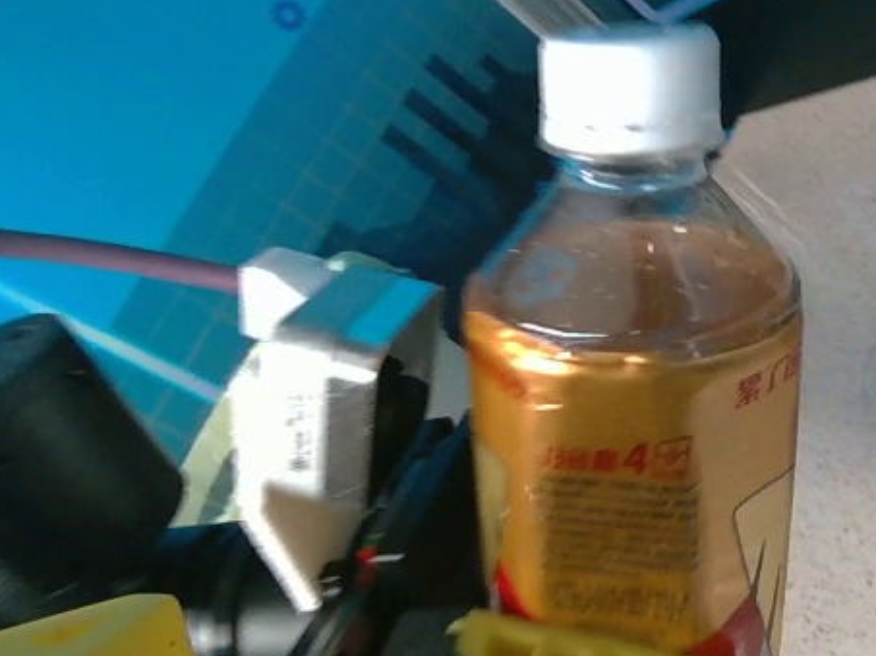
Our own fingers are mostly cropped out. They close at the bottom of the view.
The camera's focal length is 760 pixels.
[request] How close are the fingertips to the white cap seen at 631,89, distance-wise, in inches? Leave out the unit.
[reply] 3.6
